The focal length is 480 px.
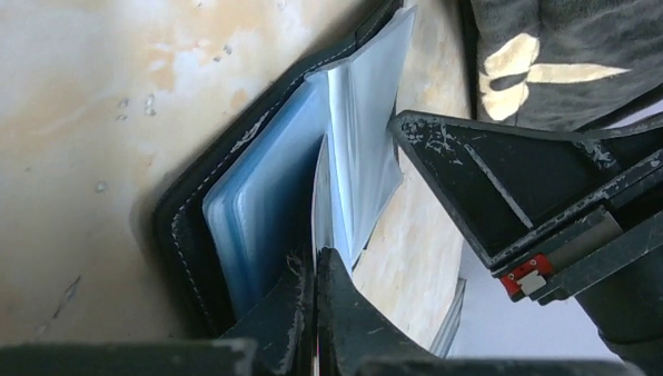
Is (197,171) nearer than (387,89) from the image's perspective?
Yes

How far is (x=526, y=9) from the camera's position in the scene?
29.2 centimetres

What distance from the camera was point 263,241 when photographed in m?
0.122

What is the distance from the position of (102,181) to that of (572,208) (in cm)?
17.2

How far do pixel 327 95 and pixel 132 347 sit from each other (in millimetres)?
127

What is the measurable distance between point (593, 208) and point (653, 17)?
0.687 ft

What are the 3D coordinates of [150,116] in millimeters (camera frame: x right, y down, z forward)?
(-36, -14, 95)

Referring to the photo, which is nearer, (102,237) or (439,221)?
(102,237)

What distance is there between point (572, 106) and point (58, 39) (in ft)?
1.556

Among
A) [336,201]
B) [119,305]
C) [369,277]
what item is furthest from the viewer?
[369,277]

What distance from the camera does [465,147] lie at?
0.701ft

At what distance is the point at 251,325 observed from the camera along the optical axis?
8.6cm

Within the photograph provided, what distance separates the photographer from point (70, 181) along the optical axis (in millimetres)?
80

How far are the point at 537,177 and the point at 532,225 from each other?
0.021 m

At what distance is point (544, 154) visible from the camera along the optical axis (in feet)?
0.669

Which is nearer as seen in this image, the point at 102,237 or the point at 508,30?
the point at 102,237

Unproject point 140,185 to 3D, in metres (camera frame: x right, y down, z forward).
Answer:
(-0.039, -0.001, 0.095)

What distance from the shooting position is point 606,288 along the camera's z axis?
7.71 inches

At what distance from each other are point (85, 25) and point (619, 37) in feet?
1.191

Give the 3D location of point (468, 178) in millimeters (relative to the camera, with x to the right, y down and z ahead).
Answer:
(60, -4, 212)

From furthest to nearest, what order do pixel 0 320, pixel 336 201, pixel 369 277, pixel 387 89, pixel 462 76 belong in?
pixel 462 76, pixel 369 277, pixel 387 89, pixel 336 201, pixel 0 320

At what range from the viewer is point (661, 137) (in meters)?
0.189

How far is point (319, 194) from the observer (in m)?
0.154
